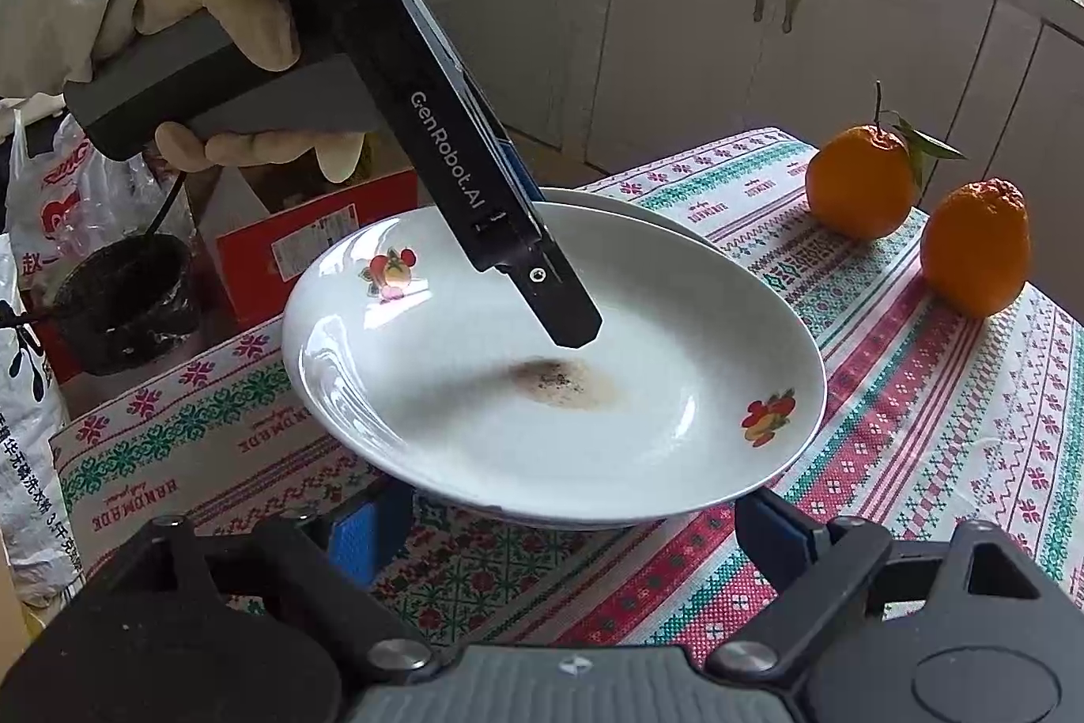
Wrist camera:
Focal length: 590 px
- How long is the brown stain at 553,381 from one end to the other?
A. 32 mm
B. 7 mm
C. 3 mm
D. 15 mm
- A. 32 mm
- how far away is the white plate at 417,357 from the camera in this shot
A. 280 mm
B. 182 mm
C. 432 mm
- B. 182 mm
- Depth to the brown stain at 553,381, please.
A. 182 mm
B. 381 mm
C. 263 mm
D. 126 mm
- A. 182 mm
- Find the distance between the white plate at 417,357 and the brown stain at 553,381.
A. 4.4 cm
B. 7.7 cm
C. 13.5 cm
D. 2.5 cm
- A. 4.4 cm
